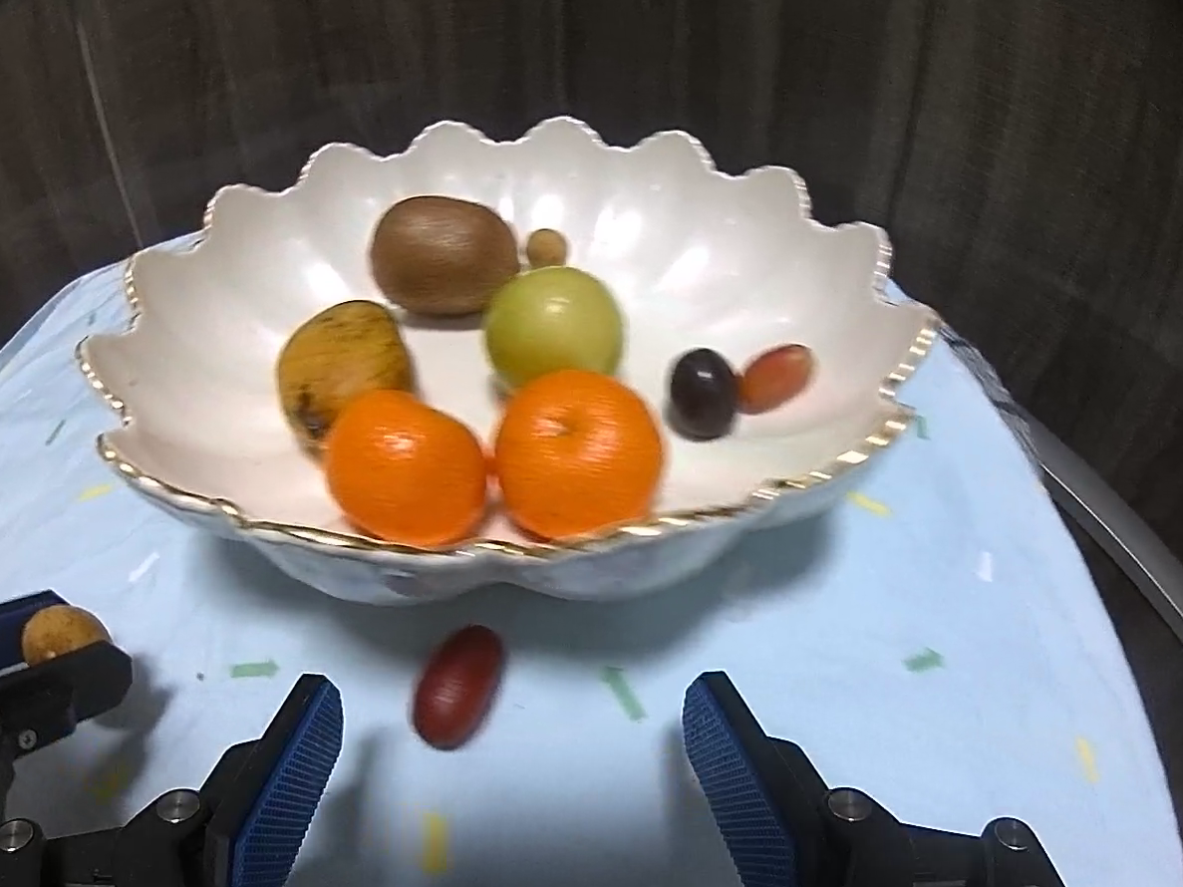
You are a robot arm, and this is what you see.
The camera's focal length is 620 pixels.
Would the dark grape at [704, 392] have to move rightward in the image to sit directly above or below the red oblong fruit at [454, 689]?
no
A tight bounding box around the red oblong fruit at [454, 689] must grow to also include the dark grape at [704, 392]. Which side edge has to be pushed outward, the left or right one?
right
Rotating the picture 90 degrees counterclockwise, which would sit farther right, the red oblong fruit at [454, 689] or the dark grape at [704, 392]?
the red oblong fruit
